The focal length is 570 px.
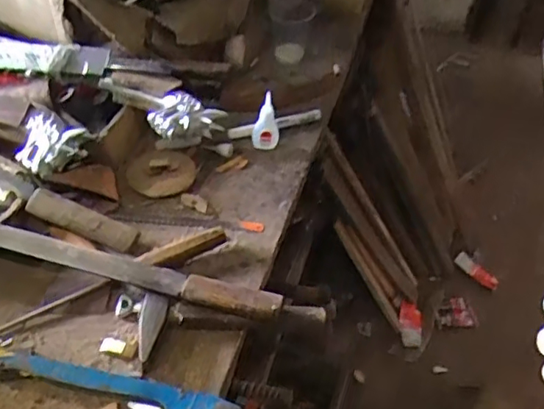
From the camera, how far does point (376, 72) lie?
1247mm

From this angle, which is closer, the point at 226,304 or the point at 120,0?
the point at 226,304

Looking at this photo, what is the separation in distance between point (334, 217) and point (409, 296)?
0.392 meters

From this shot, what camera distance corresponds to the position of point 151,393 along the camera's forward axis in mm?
539

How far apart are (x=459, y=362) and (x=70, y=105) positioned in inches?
43.31

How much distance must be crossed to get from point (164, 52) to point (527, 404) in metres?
1.105

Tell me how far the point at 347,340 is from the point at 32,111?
94.6 centimetres

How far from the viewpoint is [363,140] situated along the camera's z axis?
134.9cm

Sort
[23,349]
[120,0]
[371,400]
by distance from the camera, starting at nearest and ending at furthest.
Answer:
[23,349] < [120,0] < [371,400]

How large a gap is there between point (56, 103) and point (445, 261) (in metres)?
1.182

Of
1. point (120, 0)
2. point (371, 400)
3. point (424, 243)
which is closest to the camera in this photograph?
point (120, 0)

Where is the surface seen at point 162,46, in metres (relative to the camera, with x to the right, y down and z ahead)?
(-0.161, -0.233, 0.845)

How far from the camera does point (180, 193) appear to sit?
72.5 centimetres

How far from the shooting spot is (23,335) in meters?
0.581

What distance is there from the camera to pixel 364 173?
141.3 cm

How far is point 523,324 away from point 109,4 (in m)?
1.313

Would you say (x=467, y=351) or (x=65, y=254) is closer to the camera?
(x=65, y=254)

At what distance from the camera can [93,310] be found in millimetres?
606

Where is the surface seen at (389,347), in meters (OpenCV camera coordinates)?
(0.291, 0.355, 1.421)

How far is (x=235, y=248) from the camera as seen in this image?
0.673 metres

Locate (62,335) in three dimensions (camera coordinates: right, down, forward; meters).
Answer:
(-0.215, 0.134, 0.585)

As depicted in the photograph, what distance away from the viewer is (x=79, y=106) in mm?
749

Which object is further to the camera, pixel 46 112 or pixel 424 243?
pixel 424 243
